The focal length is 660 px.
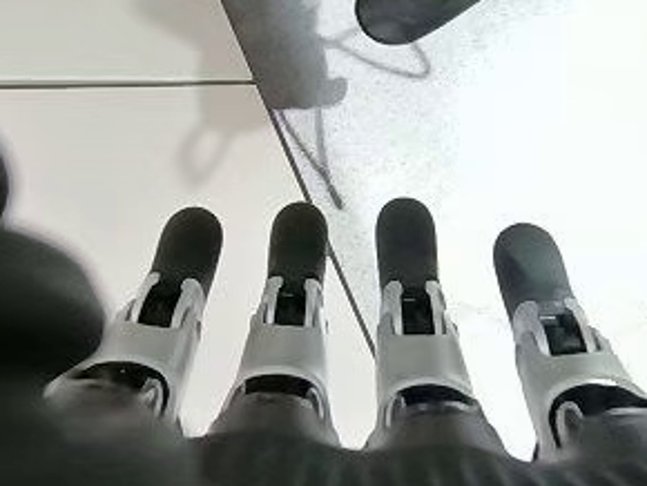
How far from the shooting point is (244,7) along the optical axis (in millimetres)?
539

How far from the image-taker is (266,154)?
17.37 inches

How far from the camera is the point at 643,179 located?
0.524 m

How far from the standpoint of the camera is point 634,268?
1.761ft

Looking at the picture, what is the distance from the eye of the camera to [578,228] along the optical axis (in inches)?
21.13

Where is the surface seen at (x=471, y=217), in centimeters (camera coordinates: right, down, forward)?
(11.9, -2.2, 54.5)

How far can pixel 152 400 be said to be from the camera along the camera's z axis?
0.092 m

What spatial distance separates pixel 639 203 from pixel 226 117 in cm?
33.3

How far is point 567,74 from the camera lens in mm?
517

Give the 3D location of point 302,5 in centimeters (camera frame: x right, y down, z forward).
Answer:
(-1.8, -19.2, 53.3)

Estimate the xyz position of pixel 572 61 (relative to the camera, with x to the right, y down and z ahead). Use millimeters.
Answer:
(188, -139, 515)

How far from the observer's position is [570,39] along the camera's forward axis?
51.2 centimetres

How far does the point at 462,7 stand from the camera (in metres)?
0.505
